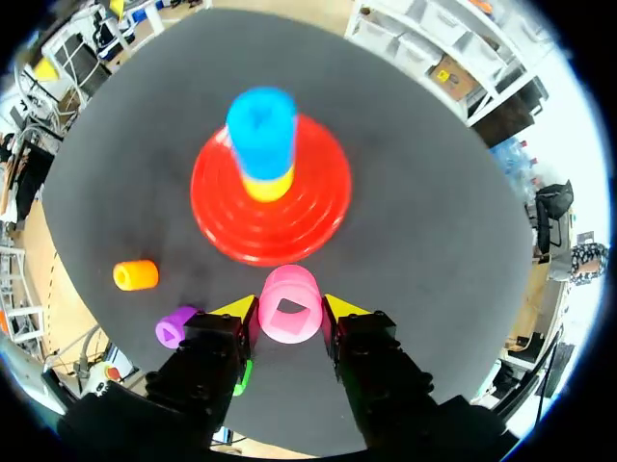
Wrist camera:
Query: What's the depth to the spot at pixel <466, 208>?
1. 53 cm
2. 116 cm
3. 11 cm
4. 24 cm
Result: 4
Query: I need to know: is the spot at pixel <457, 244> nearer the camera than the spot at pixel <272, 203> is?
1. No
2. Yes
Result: 1
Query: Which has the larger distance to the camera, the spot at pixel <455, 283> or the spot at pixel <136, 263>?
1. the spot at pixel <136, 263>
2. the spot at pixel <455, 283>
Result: 2
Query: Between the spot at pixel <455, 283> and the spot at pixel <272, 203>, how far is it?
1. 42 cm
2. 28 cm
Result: 2
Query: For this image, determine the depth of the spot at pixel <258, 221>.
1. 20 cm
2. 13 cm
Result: 1
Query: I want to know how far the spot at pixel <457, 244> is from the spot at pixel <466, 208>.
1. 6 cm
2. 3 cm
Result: 1
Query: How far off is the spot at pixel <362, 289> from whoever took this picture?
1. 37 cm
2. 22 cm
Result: 2
